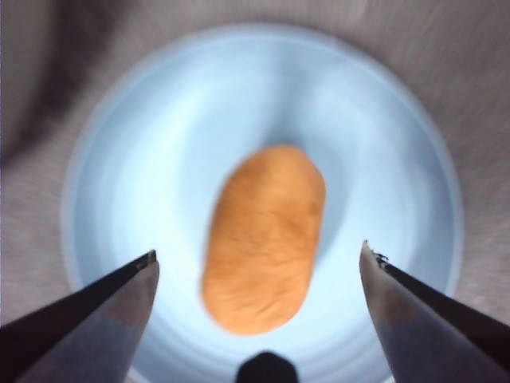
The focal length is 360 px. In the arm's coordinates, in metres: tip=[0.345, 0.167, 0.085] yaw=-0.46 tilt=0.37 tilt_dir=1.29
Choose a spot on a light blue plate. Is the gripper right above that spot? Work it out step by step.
Light blue plate: pixel (159, 120)
Where the gripper would land: (263, 252)
Error right in the image ≈ -0.059 m
Error up in the image ≈ 0.062 m
Image right, in the arm's axes = (cos(yaw), sin(yaw)) = (cos(-0.46), sin(-0.46)) = (0.896, -0.444)
Image up, in the arm's axes = (-sin(yaw), cos(yaw)) = (0.444, 0.896)
Move = error right × image right + error up × image up = -0.059 × (0.896, -0.444) + 0.062 × (0.444, 0.896) = (-0.025, 0.082) m
New position = tip + move = (0.345, 0.167) + (-0.025, 0.082) = (0.320, 0.249) m
Distance to move = √((-0.025)² + 0.082²) = 0.086 m
Lined up (within 0.02 m)? 0.086 ≥ 0.02, so no
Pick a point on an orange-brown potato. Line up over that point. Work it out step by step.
Orange-brown potato: pixel (264, 238)
Where the gripper would land: (263, 252)
Error right in the image ≈ 0.000 m
Error up in the image ≈ 0.006 m
Image right, in the arm's axes = (cos(yaw), sin(yaw)) = (cos(-0.46), sin(-0.46)) = (0.896, -0.444)
Image up, in the arm's axes = (-sin(yaw), cos(yaw)) = (0.444, 0.896)
Move = error right × image right + error up × image up = 0.000 × (0.896, -0.444) + 0.006 × (0.444, 0.896) = (0.003, 0.005) m
New position = tip + move = (0.345, 0.167) + (0.003, 0.005) = (0.348, 0.172) m
Distance to move = √(0.003² + 0.005²) = 0.006 m
Lined up already (within 0.02 m)? 0.006 < 0.02, so yes
